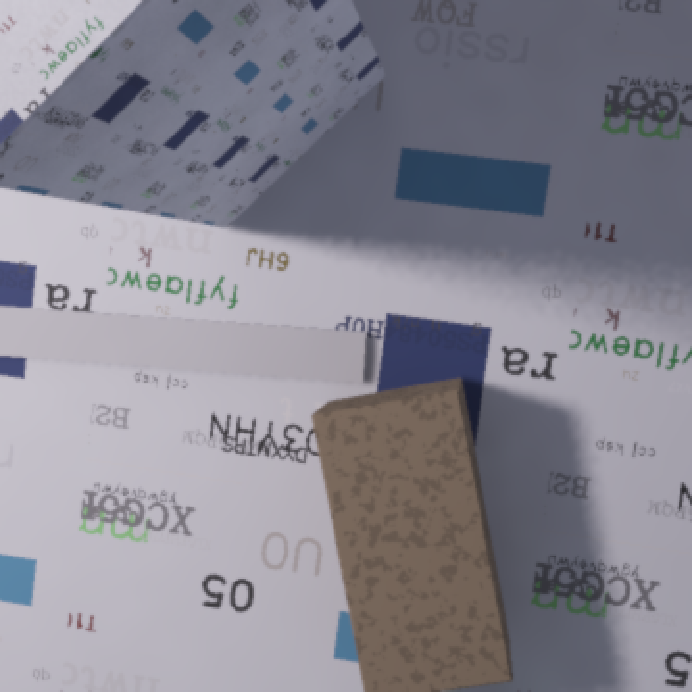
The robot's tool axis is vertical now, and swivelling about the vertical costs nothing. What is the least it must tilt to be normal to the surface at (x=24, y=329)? ~0°
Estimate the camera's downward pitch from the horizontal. ~82°
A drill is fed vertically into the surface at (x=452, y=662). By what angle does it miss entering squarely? ~0°
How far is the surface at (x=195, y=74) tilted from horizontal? ~90°
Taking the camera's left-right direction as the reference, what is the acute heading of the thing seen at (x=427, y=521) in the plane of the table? ~79°
